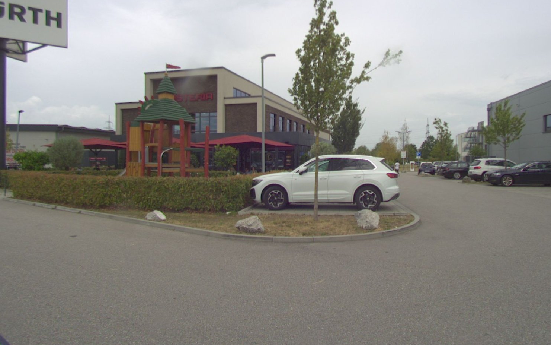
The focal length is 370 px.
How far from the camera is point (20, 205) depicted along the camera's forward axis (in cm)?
1489

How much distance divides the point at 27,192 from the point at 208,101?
18584 millimetres

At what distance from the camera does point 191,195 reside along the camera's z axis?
1137 centimetres

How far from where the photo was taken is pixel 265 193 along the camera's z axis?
11623 mm

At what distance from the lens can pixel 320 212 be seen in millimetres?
10529

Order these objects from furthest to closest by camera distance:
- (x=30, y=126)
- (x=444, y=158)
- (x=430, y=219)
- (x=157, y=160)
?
(x=444, y=158)
(x=30, y=126)
(x=157, y=160)
(x=430, y=219)

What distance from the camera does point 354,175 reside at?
11.1 metres

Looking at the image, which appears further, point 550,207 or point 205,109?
point 205,109

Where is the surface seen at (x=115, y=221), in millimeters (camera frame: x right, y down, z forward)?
(-4184, 1250, 9989)

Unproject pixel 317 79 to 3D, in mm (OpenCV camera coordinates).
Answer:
(1020, -2160, 8774)

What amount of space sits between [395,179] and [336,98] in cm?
368

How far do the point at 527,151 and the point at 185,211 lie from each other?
27.1 metres

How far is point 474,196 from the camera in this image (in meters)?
15.4

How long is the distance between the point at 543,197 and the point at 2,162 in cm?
3038

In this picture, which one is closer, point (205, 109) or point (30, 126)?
point (205, 109)

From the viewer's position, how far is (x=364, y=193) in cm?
1109

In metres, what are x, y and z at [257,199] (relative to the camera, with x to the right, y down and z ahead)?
(-0.55, 0.81, 11.78)

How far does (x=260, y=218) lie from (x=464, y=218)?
5.36 metres

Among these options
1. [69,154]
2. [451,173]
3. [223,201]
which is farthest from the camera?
[451,173]

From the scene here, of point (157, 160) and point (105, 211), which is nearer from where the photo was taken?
point (105, 211)

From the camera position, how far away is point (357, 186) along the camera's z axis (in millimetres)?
11085

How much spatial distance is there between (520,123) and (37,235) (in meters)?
25.7

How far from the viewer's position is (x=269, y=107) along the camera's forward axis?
32.1 m
